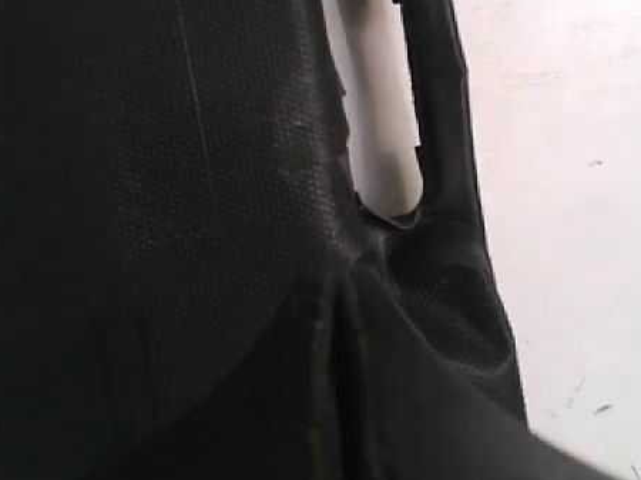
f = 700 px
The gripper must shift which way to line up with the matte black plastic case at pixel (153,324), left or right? Left
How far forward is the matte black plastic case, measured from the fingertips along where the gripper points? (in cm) Around 5.0 centimeters
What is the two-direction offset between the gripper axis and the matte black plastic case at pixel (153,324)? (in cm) Left: 4.7 centimeters, then down: 2.9 centimeters
